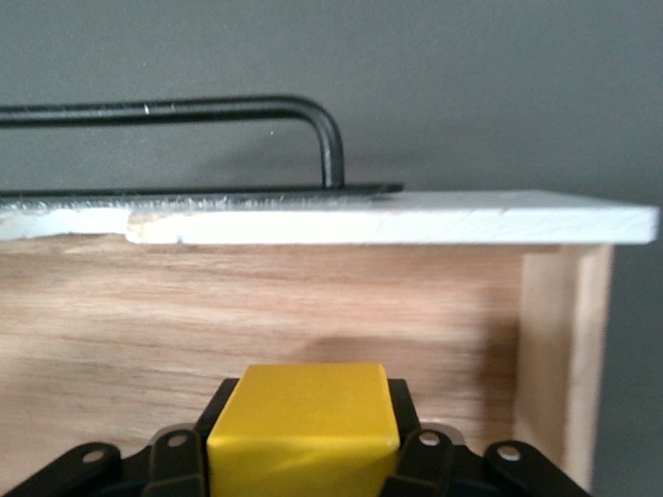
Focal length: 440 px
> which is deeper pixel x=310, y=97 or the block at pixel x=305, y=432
Pixel x=310, y=97.
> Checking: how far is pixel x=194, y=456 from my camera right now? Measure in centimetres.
11.0 cm.
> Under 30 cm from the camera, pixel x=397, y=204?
Yes.
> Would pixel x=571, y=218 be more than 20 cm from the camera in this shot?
No.
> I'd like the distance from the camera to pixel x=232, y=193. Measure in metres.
0.145 m.
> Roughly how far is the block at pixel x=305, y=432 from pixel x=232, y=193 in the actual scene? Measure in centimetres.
7.9 cm.
